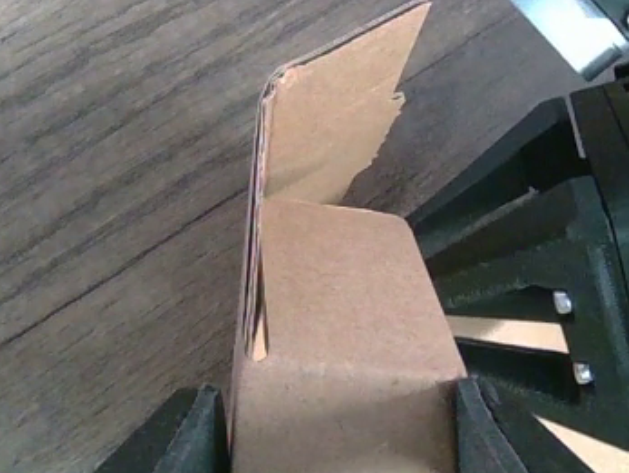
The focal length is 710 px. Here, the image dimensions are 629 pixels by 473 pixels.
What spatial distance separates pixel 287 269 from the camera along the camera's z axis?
0.348 ft

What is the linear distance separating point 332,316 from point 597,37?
0.085 metres

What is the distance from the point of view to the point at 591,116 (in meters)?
0.174

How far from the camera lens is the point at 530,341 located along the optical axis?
0.219 meters

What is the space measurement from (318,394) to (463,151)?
17.1 cm

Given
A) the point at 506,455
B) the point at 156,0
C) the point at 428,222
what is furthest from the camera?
the point at 156,0

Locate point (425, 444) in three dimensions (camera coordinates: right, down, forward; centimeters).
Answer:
(1.4, 2.5, 8.9)

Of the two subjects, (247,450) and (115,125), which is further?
(115,125)

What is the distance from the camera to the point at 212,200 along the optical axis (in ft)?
0.721

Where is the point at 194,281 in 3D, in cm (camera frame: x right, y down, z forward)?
(-3.6, 1.3, 21.6)

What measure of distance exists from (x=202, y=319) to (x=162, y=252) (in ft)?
0.076

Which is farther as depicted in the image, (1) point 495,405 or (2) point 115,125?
(2) point 115,125

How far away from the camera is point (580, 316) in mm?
153

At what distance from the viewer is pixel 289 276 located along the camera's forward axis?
0.104 meters

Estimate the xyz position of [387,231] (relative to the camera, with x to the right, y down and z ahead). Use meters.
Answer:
(0.013, -0.001, 0.124)

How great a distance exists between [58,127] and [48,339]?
2.42 inches

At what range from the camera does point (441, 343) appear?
9.6 cm

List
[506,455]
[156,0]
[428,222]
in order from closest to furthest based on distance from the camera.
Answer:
1. [506,455]
2. [428,222]
3. [156,0]

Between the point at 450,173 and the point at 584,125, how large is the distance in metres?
0.073

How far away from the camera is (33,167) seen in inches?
8.18

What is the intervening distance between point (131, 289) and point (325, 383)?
5.30 inches

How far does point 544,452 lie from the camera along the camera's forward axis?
7.3cm

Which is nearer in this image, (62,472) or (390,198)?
(62,472)
